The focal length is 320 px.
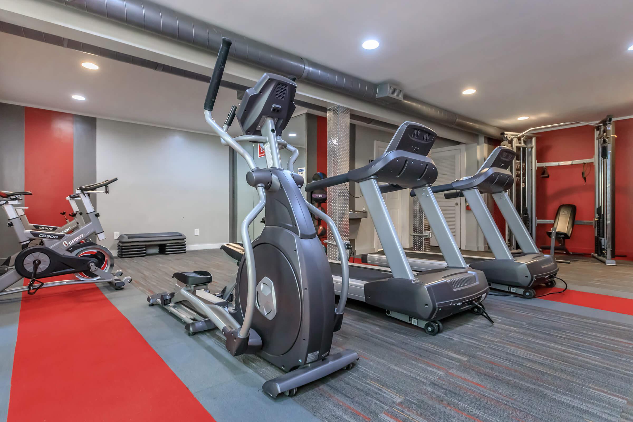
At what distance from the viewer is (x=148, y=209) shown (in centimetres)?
614

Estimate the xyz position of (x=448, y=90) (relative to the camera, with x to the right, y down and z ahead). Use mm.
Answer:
(1950, -1778, 4668)

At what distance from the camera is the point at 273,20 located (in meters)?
2.94

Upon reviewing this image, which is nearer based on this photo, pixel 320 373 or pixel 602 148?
pixel 320 373

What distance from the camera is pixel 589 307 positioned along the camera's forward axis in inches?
109

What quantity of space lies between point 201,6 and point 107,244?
4.69m

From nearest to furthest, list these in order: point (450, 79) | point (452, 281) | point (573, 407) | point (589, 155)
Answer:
point (573, 407)
point (452, 281)
point (450, 79)
point (589, 155)

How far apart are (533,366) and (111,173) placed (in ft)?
21.4

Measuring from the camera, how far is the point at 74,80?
13.6ft

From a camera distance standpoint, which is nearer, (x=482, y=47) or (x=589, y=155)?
(x=482, y=47)

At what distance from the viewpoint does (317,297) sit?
4.82 feet

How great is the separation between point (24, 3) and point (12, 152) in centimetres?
367

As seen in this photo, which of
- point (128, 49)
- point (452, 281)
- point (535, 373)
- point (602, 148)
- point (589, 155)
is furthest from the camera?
point (589, 155)

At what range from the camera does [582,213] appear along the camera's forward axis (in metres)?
6.28

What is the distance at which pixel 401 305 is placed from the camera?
2.27 meters

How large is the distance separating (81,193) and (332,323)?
337cm

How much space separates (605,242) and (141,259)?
776 centimetres

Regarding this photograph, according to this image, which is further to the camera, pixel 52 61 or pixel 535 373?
pixel 52 61

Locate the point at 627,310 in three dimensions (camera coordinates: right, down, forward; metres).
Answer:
(2.68, 0.85, 2.71)

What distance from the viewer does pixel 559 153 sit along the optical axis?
6.58 metres

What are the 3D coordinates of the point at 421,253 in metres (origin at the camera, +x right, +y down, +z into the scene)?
(1.62, 0.65, 4.84)

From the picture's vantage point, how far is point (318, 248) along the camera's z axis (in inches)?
61.5

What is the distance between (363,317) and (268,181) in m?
1.50
